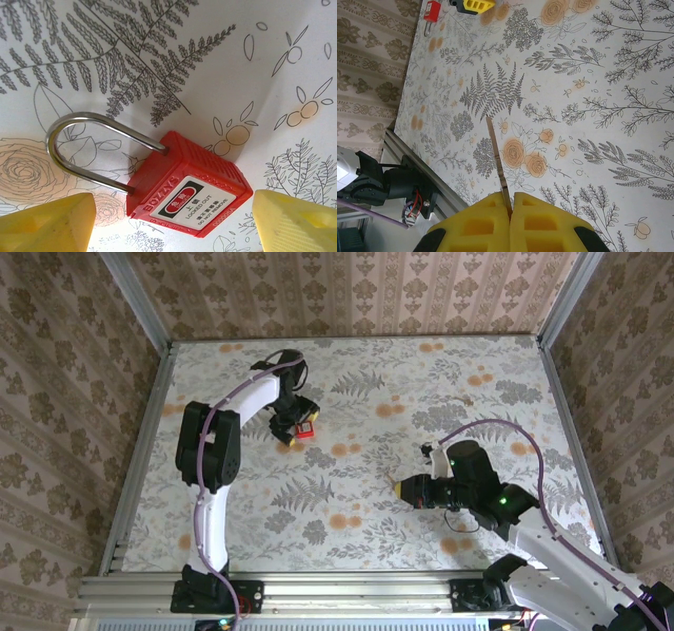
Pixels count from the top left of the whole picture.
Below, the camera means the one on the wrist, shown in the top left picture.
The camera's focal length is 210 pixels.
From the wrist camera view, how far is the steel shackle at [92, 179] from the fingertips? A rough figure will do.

4 cm

